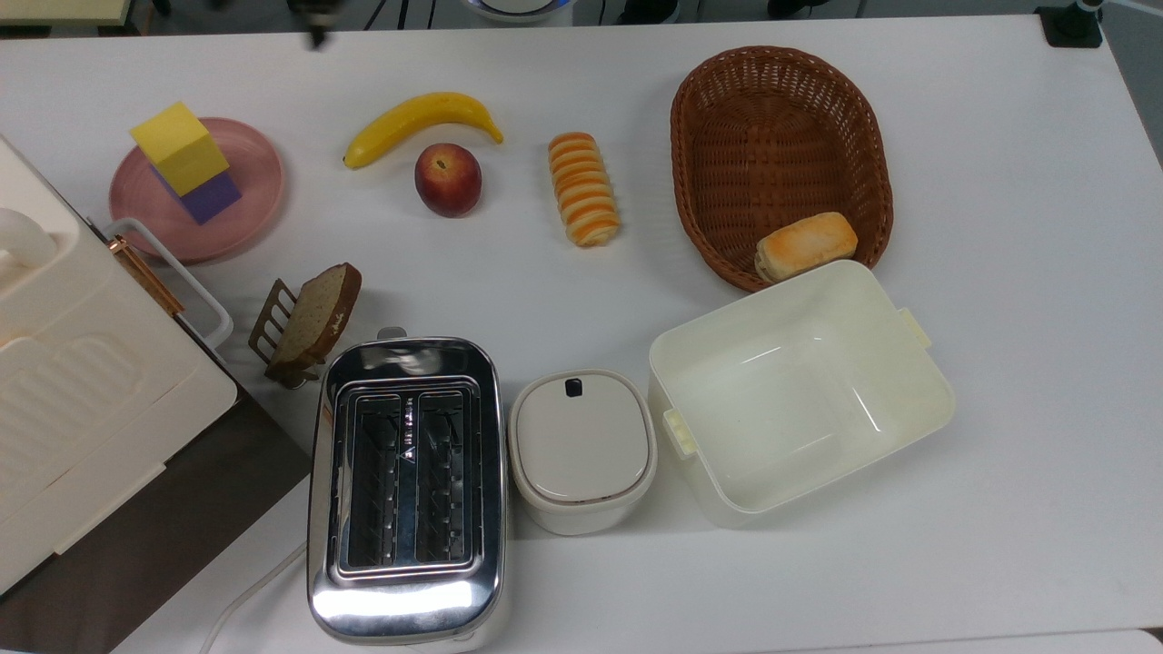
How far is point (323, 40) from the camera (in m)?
0.62
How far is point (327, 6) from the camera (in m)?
0.58
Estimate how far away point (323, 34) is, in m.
0.62
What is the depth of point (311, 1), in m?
0.59
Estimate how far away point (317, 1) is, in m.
0.58
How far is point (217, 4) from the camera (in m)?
0.64
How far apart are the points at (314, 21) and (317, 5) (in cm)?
1.6
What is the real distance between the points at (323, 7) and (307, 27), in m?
0.04
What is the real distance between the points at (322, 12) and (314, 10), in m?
0.008
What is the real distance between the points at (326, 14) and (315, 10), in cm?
1.5
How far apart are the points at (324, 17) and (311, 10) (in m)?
0.01
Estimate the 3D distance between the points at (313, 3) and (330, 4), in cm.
2.1
